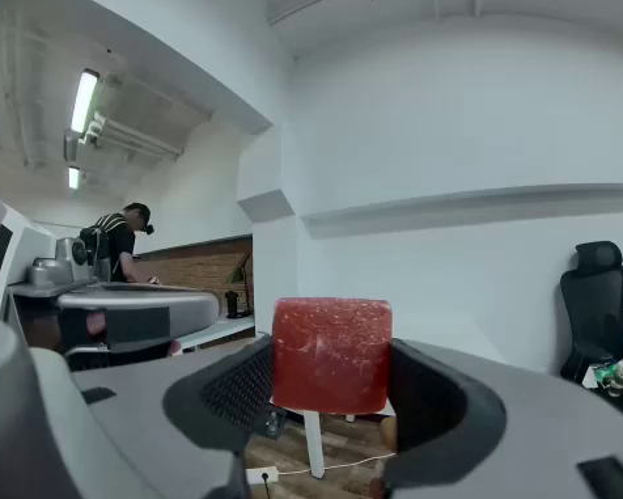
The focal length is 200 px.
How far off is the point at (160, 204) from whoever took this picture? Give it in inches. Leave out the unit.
100.4

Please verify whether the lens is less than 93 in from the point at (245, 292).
yes

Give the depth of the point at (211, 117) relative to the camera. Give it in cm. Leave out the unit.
208.5

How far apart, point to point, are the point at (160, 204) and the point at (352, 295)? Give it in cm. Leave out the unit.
296.2

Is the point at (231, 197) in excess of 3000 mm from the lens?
no

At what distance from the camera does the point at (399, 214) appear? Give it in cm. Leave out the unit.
109.8

